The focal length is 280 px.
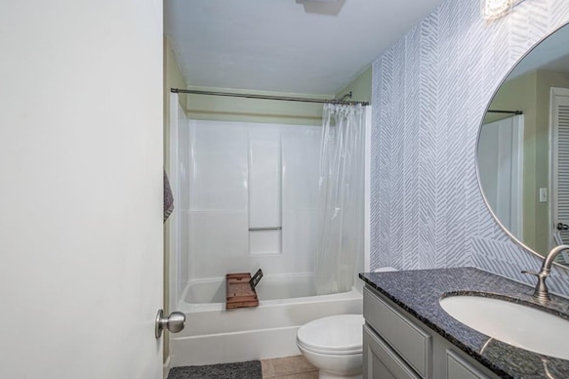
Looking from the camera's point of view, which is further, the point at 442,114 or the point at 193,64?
the point at 193,64

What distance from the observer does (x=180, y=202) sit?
7.89ft

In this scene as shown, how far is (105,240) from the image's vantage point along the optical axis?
18.3 inches

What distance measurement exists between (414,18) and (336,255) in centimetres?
182

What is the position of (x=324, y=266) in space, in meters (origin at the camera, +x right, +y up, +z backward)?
(0.36, -0.68, -2.43)

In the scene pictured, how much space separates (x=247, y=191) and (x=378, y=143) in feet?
4.72

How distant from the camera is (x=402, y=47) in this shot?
6.22ft

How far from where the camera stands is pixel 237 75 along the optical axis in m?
2.60

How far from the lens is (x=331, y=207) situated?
2.43m

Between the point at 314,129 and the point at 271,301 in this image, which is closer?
the point at 271,301

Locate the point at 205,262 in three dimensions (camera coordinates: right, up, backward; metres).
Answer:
(-0.81, -0.76, -2.88)

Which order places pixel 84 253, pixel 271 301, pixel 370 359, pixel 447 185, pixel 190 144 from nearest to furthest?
1. pixel 84 253
2. pixel 370 359
3. pixel 447 185
4. pixel 271 301
5. pixel 190 144

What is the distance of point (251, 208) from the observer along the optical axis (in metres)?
3.00

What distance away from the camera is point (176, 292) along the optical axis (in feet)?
7.13

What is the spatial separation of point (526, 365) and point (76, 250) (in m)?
0.89

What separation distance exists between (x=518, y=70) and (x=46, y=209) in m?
1.57

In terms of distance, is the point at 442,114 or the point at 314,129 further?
the point at 314,129

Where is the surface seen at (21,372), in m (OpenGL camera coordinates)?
(-0.27, -0.19, -0.29)

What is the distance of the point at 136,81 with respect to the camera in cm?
59

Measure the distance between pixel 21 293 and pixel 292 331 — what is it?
2.14 meters

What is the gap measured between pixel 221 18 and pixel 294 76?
3.31 ft

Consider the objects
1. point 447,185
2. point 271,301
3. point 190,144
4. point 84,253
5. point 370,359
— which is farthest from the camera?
point 190,144

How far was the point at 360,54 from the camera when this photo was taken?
2150 mm
